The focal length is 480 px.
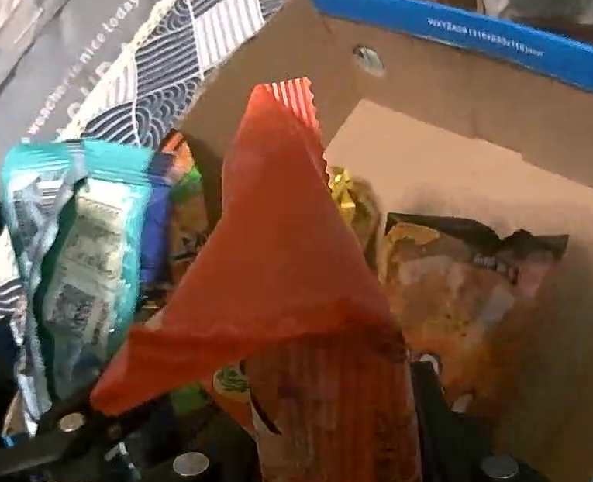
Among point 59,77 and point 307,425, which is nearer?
point 307,425

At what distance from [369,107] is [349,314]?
0.284 m

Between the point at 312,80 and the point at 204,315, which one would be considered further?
the point at 312,80

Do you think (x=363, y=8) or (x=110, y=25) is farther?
(x=110, y=25)

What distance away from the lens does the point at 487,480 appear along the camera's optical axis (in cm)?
6.9

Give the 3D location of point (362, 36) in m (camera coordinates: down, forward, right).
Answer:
(-0.122, 0.264, 0.037)

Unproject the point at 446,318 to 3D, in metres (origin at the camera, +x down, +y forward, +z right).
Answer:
(0.034, 0.202, 0.066)

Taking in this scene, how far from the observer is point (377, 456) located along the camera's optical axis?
0.072 m

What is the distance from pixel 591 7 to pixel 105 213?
74.7cm

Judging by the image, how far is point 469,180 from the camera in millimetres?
280

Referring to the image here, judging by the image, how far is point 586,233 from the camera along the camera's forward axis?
0.237m

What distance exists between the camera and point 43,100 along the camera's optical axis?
459mm

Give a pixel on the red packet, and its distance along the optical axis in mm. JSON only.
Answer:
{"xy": [320, 329], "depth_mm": 69}

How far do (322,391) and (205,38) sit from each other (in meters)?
0.445

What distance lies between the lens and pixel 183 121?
23.4 cm

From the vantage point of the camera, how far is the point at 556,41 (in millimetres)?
170

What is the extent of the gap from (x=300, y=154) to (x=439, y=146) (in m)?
0.234

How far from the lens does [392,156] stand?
308mm
